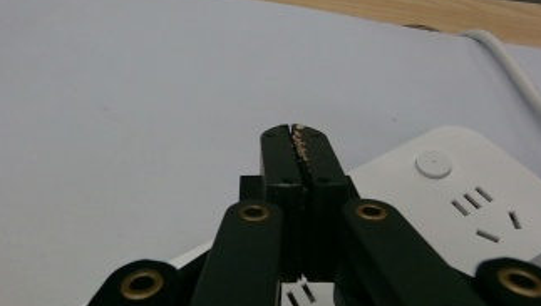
Input: Tell me how much more distant the point at (216, 30) is than the strip at (481, 196).
A) 18.0cm
B) 11.1cm
Output: A
Input: Of the point at (59, 153) and the point at (511, 216), which lies nearer to the camera?
A) the point at (59, 153)
B) the point at (511, 216)
Output: B
Input: How far is the point at (36, 156) from where the picture was taken?
A) 98.9cm
B) 50.3cm
C) 25.5cm
Output: C
Input: Quick one: depth of the point at (221, 114)?
A) 12.4cm
B) 26.1cm
Output: B
Input: Need to know how much deeper the point at (305, 72) is than the point at (292, 263).
A) 19.8cm
B) 43.2cm
Output: A
Input: Give an estimate of the distance between the strip at (481, 196) and the point at (511, 216).
A) 2.8cm
B) 1.3cm
C) 12.7cm
D) 6.0cm
Output: B
